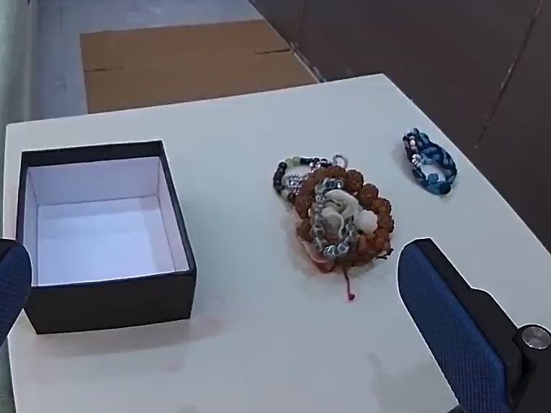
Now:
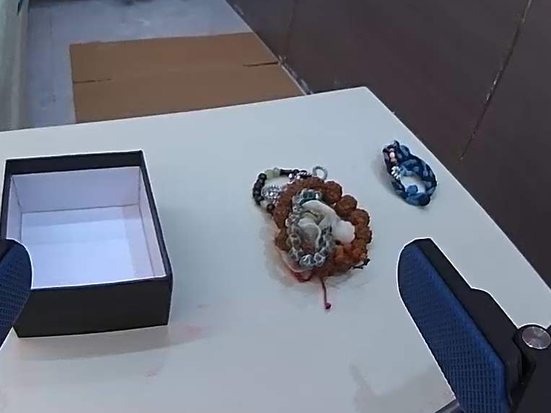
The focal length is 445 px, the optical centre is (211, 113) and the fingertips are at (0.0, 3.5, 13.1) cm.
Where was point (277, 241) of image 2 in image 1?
[299, 231]
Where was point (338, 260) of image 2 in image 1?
[361, 250]
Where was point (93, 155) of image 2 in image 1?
[112, 146]
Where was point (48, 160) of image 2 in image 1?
[65, 152]
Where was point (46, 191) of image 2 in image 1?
[63, 183]
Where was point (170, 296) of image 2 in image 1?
[193, 289]
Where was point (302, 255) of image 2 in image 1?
[326, 246]
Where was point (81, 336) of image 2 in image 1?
[100, 331]
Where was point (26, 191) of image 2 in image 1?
[42, 183]
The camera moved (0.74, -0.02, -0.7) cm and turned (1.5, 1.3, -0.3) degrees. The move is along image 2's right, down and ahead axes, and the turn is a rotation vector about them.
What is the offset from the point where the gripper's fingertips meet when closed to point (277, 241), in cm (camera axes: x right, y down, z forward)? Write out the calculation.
In image 1: (299, 231)
Lens distortion: small
Without the rotation = (299, 231) rotated by (-1.5, -1.3, 0.3) degrees = (289, 243)
Shift in x = 289 - 277 = 12 px
Pixels from centre = 289 - 211 = 78 px
Depth = (focal length * move right - pixels from centre * move ahead) / shift = (445 * 0.74 - 78 * (-0.7)) / 12 = (329.3 - (-54.6)) / 12 = 383.9 / 12 = 32.0 cm
Right of the camera: about 4.9 cm
Down from the camera: about 9.6 cm
Offset = (right, down, depth) - fingertips = (4.9, 9.6, 32.0) - (0.0, 3.5, 13.1) = (4.9, 6.1, 18.9) cm
If I closed now, would that point be between the fingertips? no
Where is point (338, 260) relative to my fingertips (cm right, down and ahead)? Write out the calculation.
In image 1: (361, 250)
Lens distortion: too large to triangulate
Depth by eye: about 30.4 cm
Right of the camera: about 9.3 cm
Down from the camera: about 10.8 cm
Offset = (right, down, depth) - fingertips = (9.3, 10.8, 30.4) - (0.0, 3.5, 13.1) = (9.3, 7.3, 17.3) cm
If I closed now, would that point be between the fingertips? no
